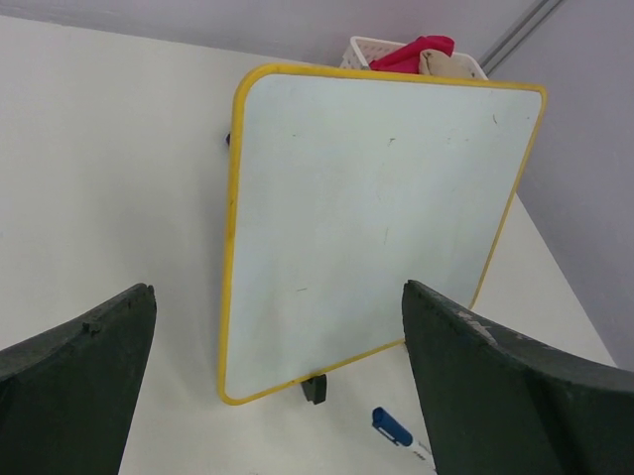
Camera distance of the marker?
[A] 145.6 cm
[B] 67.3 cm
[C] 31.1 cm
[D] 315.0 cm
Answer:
[C] 31.1 cm
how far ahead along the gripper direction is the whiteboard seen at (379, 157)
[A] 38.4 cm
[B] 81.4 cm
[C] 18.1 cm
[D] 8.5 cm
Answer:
[C] 18.1 cm
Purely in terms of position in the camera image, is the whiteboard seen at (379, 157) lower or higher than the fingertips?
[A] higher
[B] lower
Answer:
[A] higher
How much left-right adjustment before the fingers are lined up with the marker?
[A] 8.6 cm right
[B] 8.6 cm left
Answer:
[A] 8.6 cm right
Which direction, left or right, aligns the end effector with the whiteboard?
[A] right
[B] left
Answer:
[A] right
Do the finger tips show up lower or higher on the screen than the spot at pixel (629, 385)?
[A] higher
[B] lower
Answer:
[A] higher
